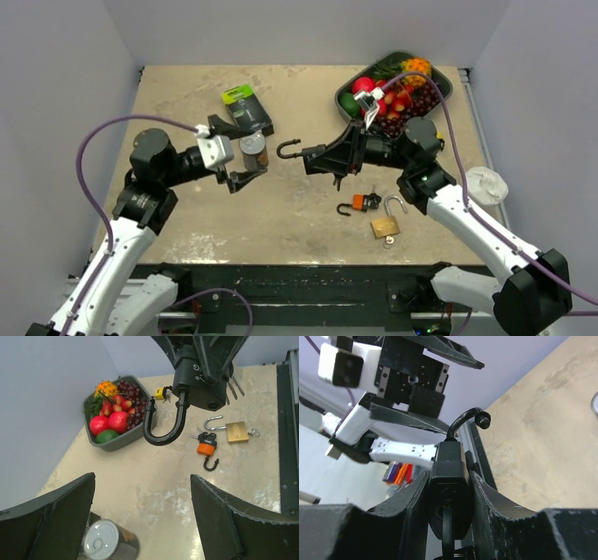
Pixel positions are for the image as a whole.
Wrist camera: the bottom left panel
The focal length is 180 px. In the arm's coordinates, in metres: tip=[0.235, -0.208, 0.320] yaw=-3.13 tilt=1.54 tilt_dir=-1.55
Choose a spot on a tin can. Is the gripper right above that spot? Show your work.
Tin can: pixel (105, 542)
Going straight down, the gripper lands at: (204, 551)
Offset right in the picture ≈ -0.163 m
Offset up in the picture ≈ 0.008 m
Picture right, in the arm's axes = (cos(yaw), sin(yaw)) = (cos(-3.13), sin(-3.13)) = (-1.000, -0.012)
Picture up, in the arm's axes = (-sin(yaw), cos(yaw)) = (0.012, -1.000)
Move = offset right * picture right + offset up * picture up = -0.163 * (-1.000, -0.012) + 0.008 * (0.012, -1.000) = (0.163, -0.006) m
Target = tip + move = (0.235, -0.208) + (0.163, -0.006) = (0.398, -0.214) m
Length of the move = sqrt(0.163^2 + (-0.006)^2) = 0.163 m
Lined up (within 0.02 m)? 0.163 >= 0.02, so no
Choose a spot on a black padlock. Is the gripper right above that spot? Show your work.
Black padlock: pixel (198, 380)
Going straight down, the gripper lands at: (204, 551)
Offset right in the picture ≈ 0.063 m (measured parallel to the ground, though from here the point appears left of the landing spot)
Offset up in the picture ≈ 0.075 m
Picture right, in the arm's axes = (cos(yaw), sin(yaw)) = (cos(-3.13), sin(-3.13)) = (-1.000, -0.012)
Picture up, in the arm's axes = (-sin(yaw), cos(yaw)) = (0.012, -1.000)
Move = offset right * picture right + offset up * picture up = 0.063 * (-1.000, -0.012) + 0.075 * (0.012, -1.000) = (-0.062, -0.076) m
Target = tip + move = (0.235, -0.208) + (-0.062, -0.076) = (0.173, -0.284) m
Length of the move = sqrt((-0.062)^2 + (-0.076)^2) = 0.098 m
Lined up (within 0.02 m)? 0.098 >= 0.02, so no
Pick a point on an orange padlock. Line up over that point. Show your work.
Orange padlock: pixel (205, 449)
Going straight down, the gripper lands at: (204, 551)
Offset right in the picture ≈ 0.050 m
Offset up in the picture ≈ 0.233 m
Picture right, in the arm's axes = (cos(yaw), sin(yaw)) = (cos(-3.13), sin(-3.13)) = (-1.000, -0.012)
Picture up, in the arm's axes = (-sin(yaw), cos(yaw)) = (0.012, -1.000)
Move = offset right * picture right + offset up * picture up = 0.050 * (-1.000, -0.012) + 0.233 * (0.012, -1.000) = (-0.047, -0.234) m
Target = tip + move = (0.235, -0.208) + (-0.047, -0.234) = (0.188, -0.442) m
Length of the move = sqrt((-0.047)^2 + (-0.234)^2) = 0.239 m
Lined up before moving (within 0.02 m)? 0.239 >= 0.02, so no
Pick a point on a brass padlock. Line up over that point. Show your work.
Brass padlock: pixel (236, 430)
Going straight down, the gripper lands at: (204, 551)
Offset right in the picture ≈ 0.140 m
Offset up in the picture ≈ 0.280 m
Picture right, in the arm's axes = (cos(yaw), sin(yaw)) = (cos(-3.13), sin(-3.13)) = (-1.000, -0.012)
Picture up, in the arm's axes = (-sin(yaw), cos(yaw)) = (0.012, -1.000)
Move = offset right * picture right + offset up * picture up = 0.140 * (-1.000, -0.012) + 0.280 * (0.012, -1.000) = (-0.137, -0.282) m
Target = tip + move = (0.235, -0.208) + (-0.137, -0.282) = (0.098, -0.490) m
Length of the move = sqrt((-0.137)^2 + (-0.282)^2) = 0.314 m
Lined up before moving (within 0.02 m)? 0.314 >= 0.02, so no
